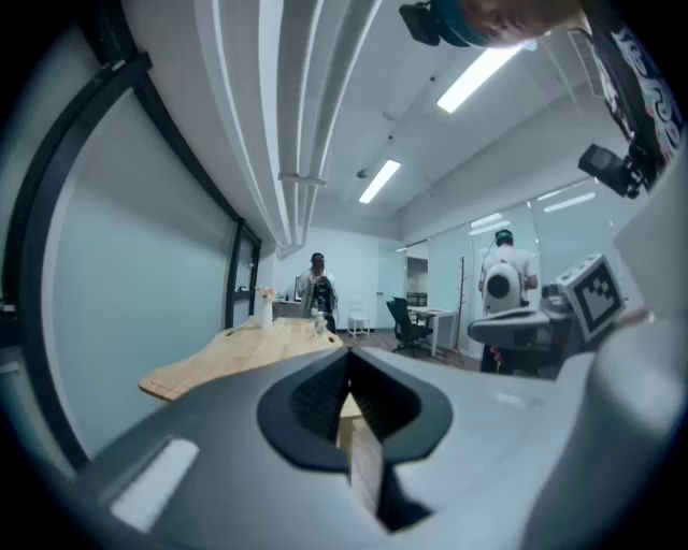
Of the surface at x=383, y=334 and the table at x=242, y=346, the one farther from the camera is the surface at x=383, y=334.
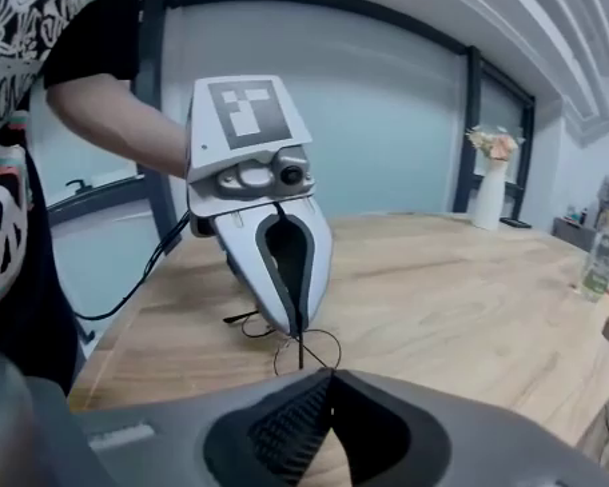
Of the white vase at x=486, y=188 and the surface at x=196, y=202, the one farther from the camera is the white vase at x=486, y=188.
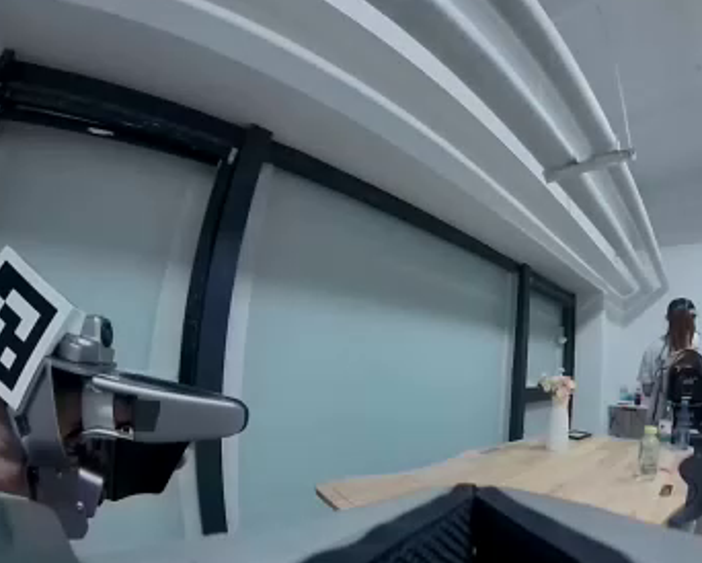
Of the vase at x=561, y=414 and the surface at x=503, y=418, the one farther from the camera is the surface at x=503, y=418.
